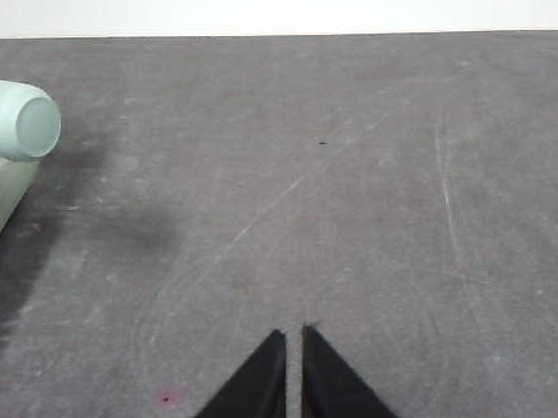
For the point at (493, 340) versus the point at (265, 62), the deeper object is the point at (265, 62).
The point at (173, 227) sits 35.7 cm from the camera.
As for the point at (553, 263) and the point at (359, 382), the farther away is the point at (553, 263).
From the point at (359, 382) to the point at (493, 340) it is 20.7 cm.
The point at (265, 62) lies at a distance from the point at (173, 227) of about 31.1 cm.
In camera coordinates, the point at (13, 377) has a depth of 25.9 cm.
